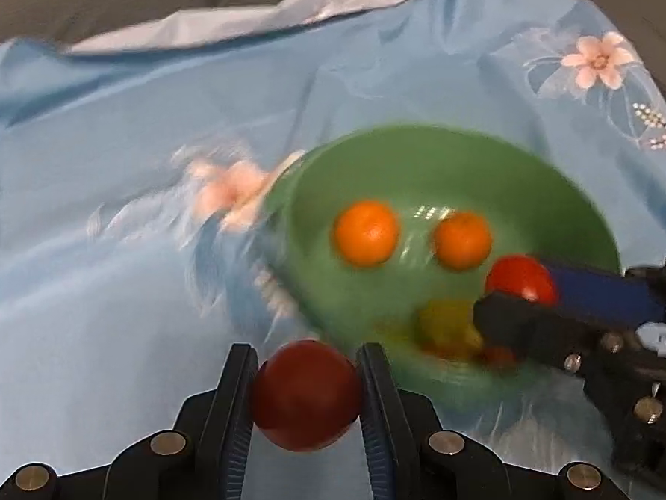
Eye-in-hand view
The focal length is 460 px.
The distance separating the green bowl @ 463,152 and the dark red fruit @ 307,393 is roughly 27 cm.
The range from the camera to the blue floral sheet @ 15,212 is 34 cm.
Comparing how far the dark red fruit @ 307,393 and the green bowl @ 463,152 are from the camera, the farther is the green bowl.
